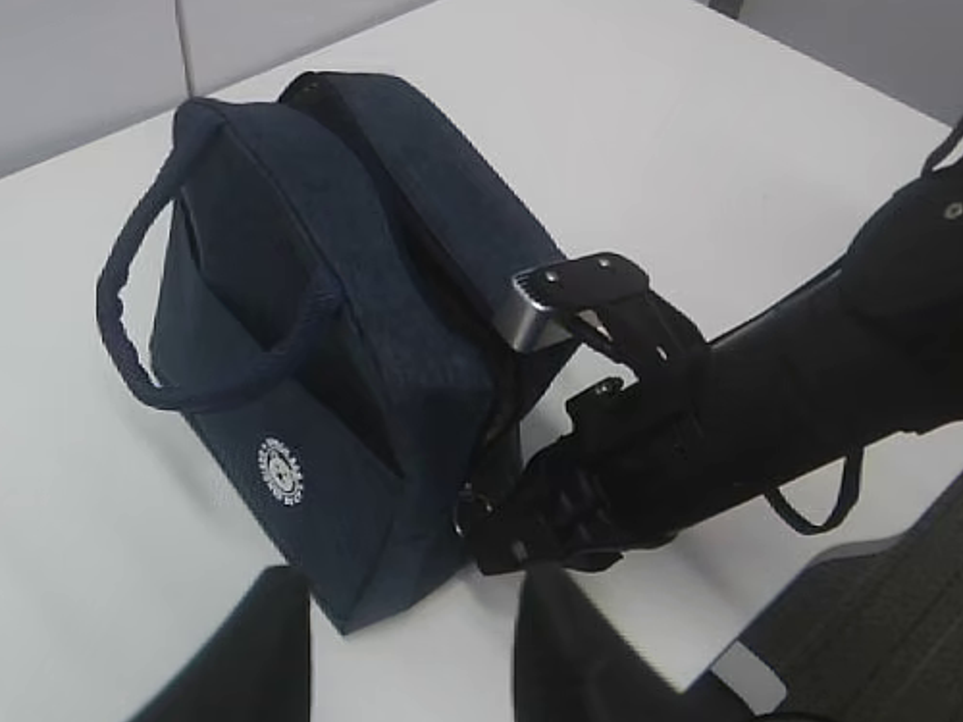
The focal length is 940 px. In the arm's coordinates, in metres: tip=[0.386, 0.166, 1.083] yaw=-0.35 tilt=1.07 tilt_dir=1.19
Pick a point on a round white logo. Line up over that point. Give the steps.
Round white logo: pixel (284, 468)
Where the gripper would land: below the picture
Error right in the picture ≈ -0.040 m
Error up in the picture ≈ 0.198 m
Picture right, in the arm's axes = (cos(yaw), sin(yaw)) = (cos(-0.35), sin(-0.35)) = (0.939, -0.343)
Picture up, in the arm's axes = (-sin(yaw), cos(yaw)) = (0.343, 0.939)
Move = error right × picture right + error up × picture up = -0.040 × (0.939, -0.343) + 0.198 × (0.343, 0.939) = (0.030, 0.200) m
Target = tip + move = (0.386, 0.166) + (0.030, 0.200) = (0.416, 0.366) m
Distance to move = √(0.030² + 0.200²) = 0.202 m
Lined up before the move (within 0.02 m)? 0.202 ≥ 0.02, so no
